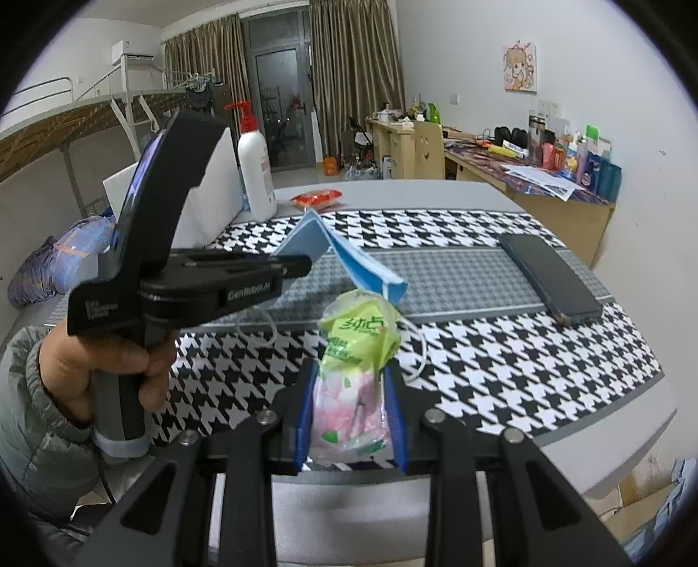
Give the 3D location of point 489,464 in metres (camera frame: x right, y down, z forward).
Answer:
(0.041, 0.049, 0.059)

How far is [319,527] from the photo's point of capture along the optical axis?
0.350ft

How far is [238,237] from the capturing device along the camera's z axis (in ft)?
1.221

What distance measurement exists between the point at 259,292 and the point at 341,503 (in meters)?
0.128

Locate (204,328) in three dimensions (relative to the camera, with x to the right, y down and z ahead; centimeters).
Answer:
(-13.9, 2.9, 23.0)

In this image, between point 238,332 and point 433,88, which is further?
point 433,88

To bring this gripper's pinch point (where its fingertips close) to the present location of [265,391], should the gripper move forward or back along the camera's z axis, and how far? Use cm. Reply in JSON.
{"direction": "forward", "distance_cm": 4.9}

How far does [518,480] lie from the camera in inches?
1.73

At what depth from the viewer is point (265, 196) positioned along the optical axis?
0.382m

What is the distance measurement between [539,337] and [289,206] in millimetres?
424

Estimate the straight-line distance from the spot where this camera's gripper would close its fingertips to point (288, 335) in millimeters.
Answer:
105

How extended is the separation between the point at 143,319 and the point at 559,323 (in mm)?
316

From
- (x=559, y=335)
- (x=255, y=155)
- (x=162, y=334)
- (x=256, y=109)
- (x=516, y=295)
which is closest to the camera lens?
(x=162, y=334)

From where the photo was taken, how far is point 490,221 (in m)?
0.368

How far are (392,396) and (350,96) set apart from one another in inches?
152.91

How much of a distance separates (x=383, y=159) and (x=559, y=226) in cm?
210.0

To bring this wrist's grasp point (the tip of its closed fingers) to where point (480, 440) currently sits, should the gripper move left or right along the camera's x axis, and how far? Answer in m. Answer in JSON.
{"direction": "right", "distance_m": 0.038}

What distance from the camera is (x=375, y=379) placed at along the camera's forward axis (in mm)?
110

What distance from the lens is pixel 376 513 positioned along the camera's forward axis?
11.2 cm

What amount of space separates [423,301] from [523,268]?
0.454 feet

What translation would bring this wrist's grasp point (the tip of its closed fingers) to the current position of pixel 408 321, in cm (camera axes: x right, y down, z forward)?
(4.9, -1.6, 9.3)

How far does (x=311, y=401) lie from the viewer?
9.3 centimetres

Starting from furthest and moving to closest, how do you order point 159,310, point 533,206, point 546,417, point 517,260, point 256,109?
point 256,109
point 533,206
point 517,260
point 546,417
point 159,310

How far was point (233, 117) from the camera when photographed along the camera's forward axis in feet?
9.142

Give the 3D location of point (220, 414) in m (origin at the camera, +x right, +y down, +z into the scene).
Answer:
(-0.093, 0.084, 0.163)

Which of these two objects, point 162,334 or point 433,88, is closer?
point 162,334

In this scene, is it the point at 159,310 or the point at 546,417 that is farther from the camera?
the point at 546,417
